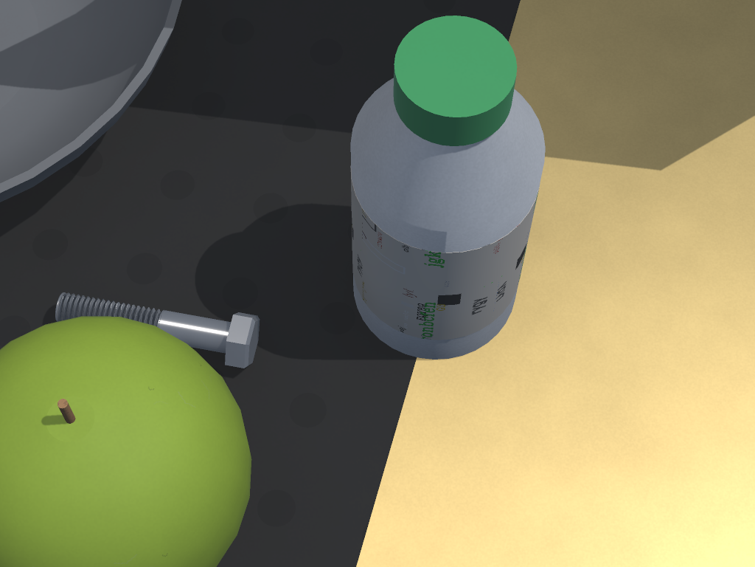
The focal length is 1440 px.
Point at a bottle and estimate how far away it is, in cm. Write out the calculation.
Location: (443, 191)
Endpoints: (351, 187), (538, 187)
Apparent size = 538 - 351 = 187 px
True size ≈ 5.0 cm
Distance = focal length * true size / apparent size = 1440 * 5.0 / 187 = 38.5 cm
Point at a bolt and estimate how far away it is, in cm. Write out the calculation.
Location: (178, 324)
Endpoints: (56, 307), (257, 343)
Apparent size = sqrt((257 - 56)^2 + (343 - 307)^2) = 204 px
True size ≈ 6.3 cm
Distance = focal length * true size / apparent size = 1440 * 6.3 / 204 = 44.5 cm
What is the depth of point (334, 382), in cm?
44.3
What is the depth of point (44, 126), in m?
0.47
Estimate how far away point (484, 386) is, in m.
0.44
